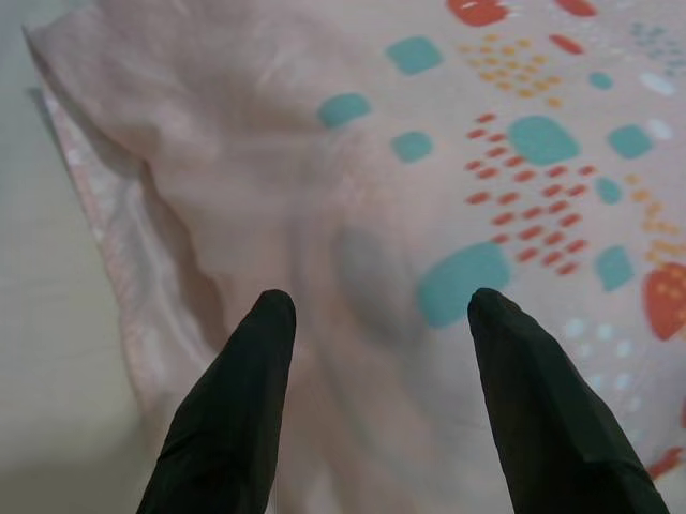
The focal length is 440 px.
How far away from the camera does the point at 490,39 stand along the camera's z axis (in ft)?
0.678

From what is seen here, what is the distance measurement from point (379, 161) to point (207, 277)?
123 mm

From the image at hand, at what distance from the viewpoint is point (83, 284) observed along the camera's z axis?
25.8 centimetres

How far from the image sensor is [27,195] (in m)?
0.282

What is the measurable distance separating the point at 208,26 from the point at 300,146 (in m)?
0.102

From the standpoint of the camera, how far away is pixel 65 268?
0.262 metres

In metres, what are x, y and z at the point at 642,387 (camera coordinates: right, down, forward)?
(0.106, 0.047, 0.155)

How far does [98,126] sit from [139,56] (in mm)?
64

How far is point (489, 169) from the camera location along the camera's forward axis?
168mm

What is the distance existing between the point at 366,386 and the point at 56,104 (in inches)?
12.00

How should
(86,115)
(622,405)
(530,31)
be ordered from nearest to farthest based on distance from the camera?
(622,405) < (530,31) < (86,115)

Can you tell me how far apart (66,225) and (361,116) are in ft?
0.696

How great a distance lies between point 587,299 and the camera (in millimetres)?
156

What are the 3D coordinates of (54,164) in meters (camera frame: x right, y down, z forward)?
(-0.201, -0.064, 0.297)

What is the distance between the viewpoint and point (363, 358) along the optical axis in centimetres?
16.8

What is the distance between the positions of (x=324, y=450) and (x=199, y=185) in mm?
146

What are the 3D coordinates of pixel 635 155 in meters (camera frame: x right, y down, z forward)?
(0.121, -0.043, 0.181)

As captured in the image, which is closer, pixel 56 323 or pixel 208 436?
pixel 208 436

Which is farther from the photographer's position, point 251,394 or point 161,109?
point 161,109

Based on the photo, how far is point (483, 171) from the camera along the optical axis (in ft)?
0.549

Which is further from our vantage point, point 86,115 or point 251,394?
point 86,115

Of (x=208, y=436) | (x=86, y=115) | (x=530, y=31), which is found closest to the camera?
(x=208, y=436)

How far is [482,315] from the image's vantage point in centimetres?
9.8
